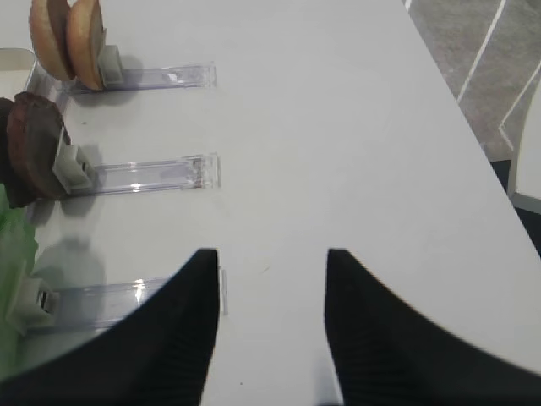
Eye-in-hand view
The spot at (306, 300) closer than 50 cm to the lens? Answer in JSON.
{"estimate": true}
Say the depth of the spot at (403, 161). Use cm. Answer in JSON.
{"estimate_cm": 42.1}
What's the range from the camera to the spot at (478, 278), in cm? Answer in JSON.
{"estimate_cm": 34.7}
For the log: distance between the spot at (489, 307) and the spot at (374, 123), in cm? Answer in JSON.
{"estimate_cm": 21.5}
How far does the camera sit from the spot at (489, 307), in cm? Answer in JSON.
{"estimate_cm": 33.2}
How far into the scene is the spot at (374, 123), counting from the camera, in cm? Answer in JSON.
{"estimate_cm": 45.2}
